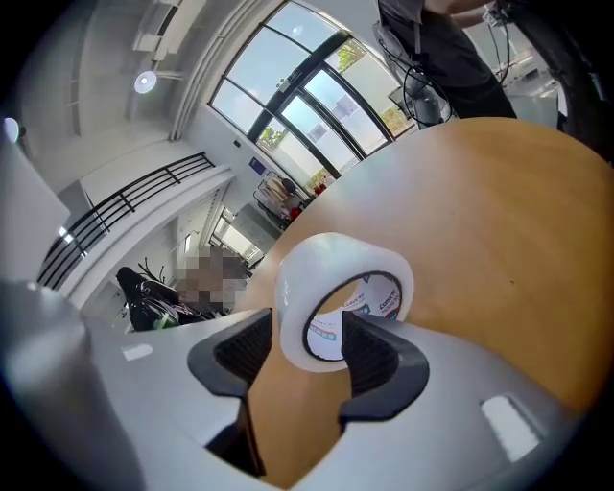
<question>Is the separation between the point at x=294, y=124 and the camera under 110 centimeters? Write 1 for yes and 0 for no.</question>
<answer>0</answer>
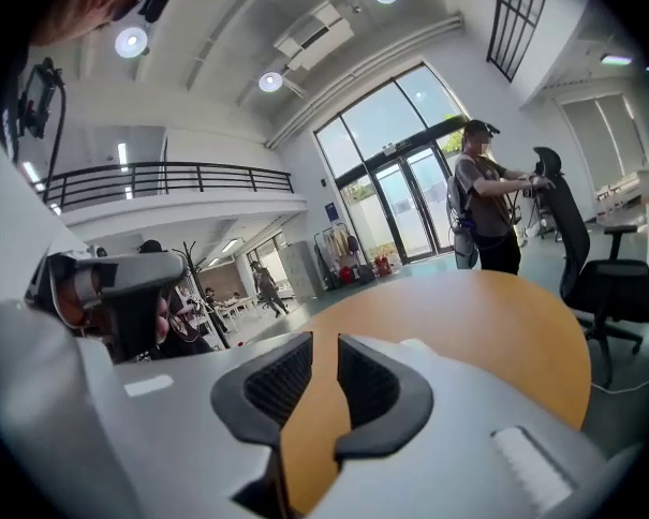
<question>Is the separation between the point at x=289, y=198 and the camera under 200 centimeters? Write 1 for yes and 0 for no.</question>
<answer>0</answer>
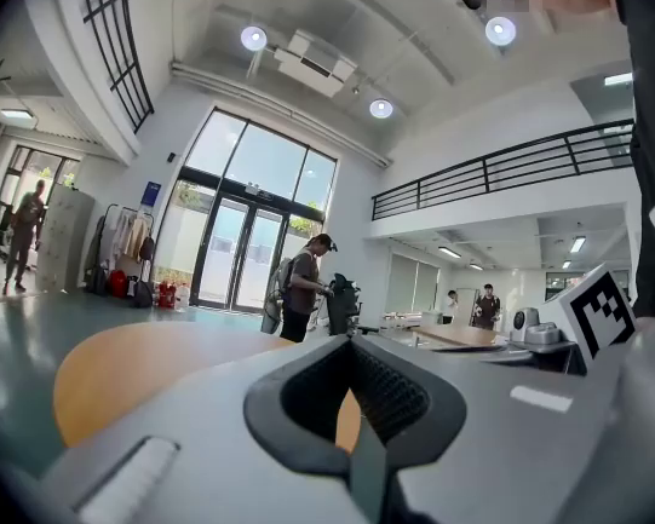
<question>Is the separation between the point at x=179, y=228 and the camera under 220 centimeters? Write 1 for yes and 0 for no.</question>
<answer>0</answer>
